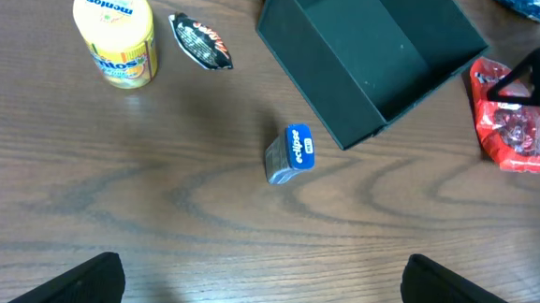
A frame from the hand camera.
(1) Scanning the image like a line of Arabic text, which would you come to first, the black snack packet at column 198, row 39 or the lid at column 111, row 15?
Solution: The black snack packet.
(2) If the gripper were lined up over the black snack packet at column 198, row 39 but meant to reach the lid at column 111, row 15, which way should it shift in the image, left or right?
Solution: Left.
